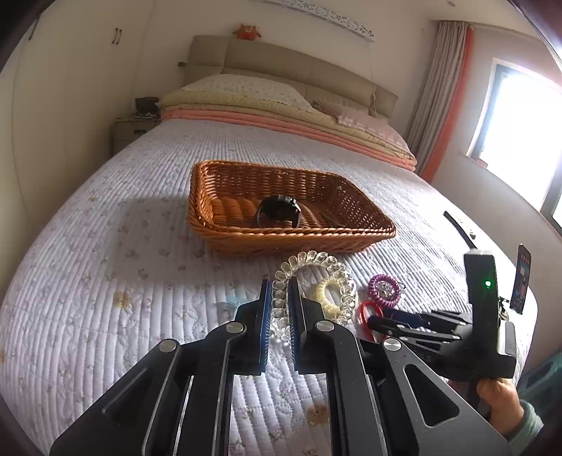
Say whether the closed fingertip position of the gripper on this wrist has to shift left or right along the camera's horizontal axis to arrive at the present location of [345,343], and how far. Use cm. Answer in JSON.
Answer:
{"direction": "right", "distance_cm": 2.2}

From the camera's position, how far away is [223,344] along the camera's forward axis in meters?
0.065

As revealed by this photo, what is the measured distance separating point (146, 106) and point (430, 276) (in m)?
2.015

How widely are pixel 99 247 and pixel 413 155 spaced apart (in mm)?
1799

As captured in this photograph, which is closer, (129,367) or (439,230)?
(129,367)

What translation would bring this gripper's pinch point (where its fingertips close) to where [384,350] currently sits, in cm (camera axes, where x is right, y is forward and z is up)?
(3.5, -7.1, -0.5)

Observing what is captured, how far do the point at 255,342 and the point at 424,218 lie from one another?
2.303ft

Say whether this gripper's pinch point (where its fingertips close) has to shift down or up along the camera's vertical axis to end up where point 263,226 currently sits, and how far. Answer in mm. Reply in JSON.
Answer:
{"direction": "up", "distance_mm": 42}

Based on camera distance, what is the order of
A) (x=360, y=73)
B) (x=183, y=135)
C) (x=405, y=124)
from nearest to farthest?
1. (x=183, y=135)
2. (x=360, y=73)
3. (x=405, y=124)

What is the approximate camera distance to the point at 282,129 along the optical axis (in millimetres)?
1059

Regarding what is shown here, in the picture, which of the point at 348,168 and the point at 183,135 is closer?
the point at 183,135

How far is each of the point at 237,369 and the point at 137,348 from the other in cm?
13.7

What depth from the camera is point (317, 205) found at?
400 mm

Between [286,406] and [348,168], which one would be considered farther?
[348,168]

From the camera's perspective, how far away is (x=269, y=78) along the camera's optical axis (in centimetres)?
133.1

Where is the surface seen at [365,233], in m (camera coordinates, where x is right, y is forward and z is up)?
(0.107, 0.261, -0.002)

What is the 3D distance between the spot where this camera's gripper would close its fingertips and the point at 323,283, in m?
0.127

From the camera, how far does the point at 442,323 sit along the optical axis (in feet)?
0.557

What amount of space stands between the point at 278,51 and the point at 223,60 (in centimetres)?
42.1

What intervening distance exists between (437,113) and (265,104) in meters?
1.817

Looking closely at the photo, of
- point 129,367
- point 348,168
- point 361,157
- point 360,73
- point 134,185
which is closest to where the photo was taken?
point 129,367

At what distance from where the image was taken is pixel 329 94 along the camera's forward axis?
4.876 feet

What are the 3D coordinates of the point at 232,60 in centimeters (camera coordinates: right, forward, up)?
(-35.6, 119.2, 125.9)

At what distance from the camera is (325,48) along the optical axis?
1329 mm

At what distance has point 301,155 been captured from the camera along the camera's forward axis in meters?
0.740

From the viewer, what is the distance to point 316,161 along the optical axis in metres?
0.725

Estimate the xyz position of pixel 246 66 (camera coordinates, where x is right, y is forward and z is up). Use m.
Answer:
(-0.259, 1.239, 1.224)
